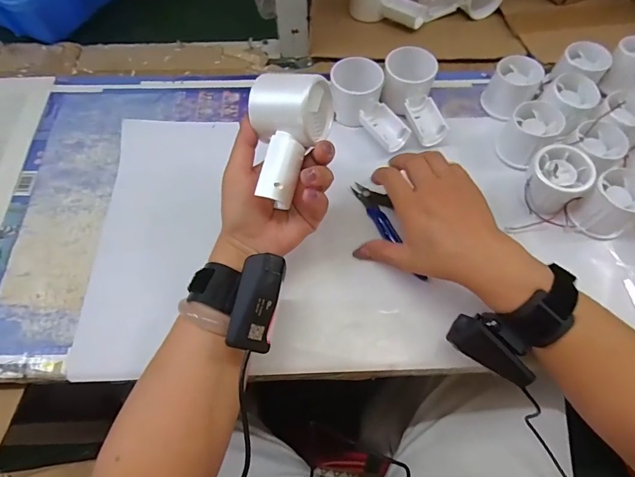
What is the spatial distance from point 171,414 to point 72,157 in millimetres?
334

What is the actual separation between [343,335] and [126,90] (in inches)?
16.25

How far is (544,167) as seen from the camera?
38.3cm

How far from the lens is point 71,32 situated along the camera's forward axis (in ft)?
1.725

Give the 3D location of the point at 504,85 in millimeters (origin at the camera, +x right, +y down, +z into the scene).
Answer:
(218, -178, 443)

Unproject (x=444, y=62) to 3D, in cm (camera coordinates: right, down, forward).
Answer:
(17.5, -24.2, 52.2)

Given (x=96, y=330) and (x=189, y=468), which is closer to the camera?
(x=189, y=468)

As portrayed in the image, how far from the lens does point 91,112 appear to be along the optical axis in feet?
1.548

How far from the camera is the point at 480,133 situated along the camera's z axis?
455mm

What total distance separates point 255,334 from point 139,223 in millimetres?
204

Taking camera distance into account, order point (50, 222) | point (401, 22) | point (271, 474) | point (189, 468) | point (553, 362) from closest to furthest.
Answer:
1. point (189, 468)
2. point (553, 362)
3. point (50, 222)
4. point (271, 474)
5. point (401, 22)

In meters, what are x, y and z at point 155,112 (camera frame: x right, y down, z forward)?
(-0.202, -0.157, 0.472)

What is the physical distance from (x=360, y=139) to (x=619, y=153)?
0.268 meters

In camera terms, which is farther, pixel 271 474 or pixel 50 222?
pixel 271 474

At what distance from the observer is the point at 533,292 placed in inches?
11.26

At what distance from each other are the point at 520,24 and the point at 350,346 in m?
0.630

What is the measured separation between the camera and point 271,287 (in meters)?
0.282

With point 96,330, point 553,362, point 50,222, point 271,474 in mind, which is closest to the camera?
point 553,362

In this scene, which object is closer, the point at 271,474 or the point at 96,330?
the point at 96,330

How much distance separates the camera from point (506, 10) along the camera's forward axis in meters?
0.640

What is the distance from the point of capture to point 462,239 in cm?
30.9

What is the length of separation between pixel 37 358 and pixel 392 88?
458 mm

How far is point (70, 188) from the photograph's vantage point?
42.7 cm
